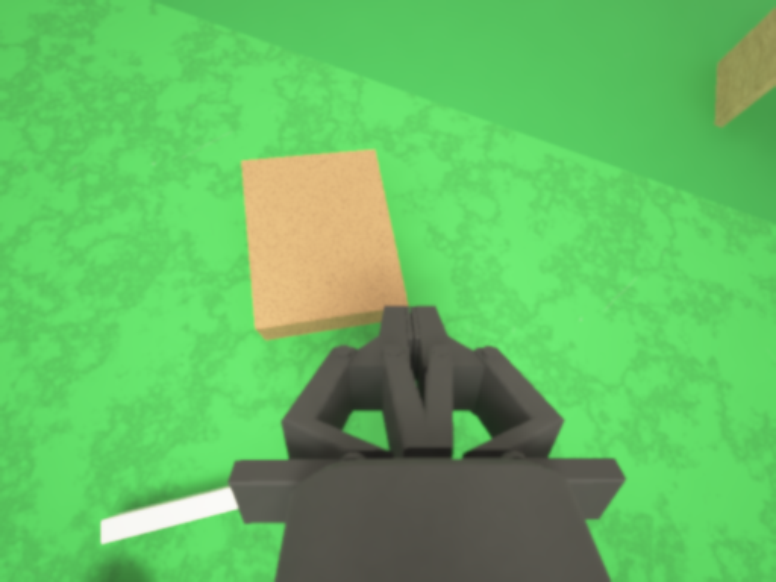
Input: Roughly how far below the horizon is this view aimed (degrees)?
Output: 70
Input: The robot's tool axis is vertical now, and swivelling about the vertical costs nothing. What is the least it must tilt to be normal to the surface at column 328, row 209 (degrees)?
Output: 0
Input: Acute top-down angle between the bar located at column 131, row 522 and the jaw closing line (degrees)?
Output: 13
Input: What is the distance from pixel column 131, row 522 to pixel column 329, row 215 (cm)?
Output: 21.3
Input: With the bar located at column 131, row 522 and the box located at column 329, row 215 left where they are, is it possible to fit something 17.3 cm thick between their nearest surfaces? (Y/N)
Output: N
